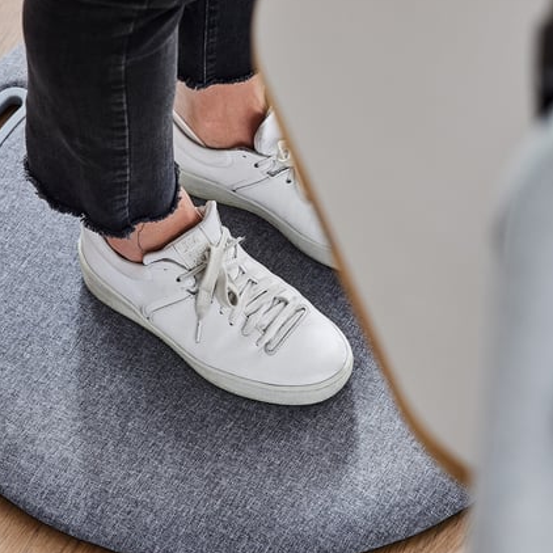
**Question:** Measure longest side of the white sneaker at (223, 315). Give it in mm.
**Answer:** 249

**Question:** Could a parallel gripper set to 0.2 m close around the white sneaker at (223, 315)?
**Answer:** Yep

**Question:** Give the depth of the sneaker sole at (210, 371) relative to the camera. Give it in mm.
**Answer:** 1781

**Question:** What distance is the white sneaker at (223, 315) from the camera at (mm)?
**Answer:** 1774

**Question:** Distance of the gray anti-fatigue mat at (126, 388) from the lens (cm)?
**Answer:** 179.3

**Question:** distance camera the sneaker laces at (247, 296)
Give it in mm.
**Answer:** 1779

